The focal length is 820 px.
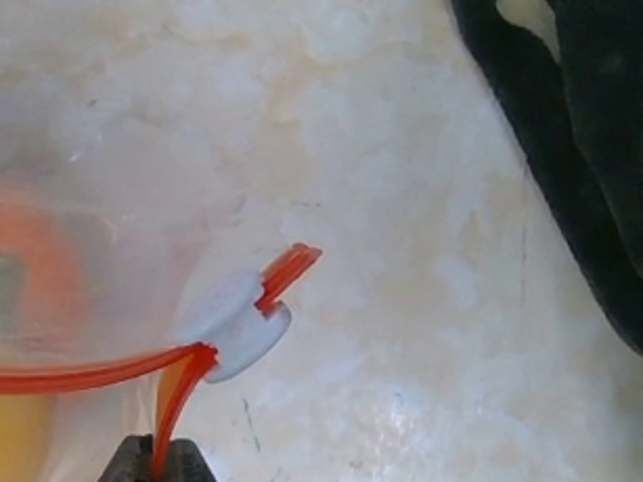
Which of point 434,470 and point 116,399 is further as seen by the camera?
point 434,470

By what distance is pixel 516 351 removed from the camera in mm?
375

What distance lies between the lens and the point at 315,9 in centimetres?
37.7

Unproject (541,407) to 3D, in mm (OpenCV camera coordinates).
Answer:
(95, 74, 374)

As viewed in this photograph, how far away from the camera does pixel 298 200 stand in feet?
1.21

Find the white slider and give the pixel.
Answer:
(239,330)

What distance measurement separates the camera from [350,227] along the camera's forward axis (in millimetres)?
371

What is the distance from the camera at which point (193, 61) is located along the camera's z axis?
0.37 meters

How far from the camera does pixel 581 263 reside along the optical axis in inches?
14.78

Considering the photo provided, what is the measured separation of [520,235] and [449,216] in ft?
0.10

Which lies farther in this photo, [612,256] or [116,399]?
[612,256]

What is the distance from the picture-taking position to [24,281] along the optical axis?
0.34 meters

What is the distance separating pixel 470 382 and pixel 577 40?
0.474 ft

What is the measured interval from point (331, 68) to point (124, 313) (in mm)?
140

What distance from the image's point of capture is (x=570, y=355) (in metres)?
0.38

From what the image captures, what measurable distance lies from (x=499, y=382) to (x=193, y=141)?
17.1cm

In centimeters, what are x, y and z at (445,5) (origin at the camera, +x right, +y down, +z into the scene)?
(5.2, -10.1, 38.4)
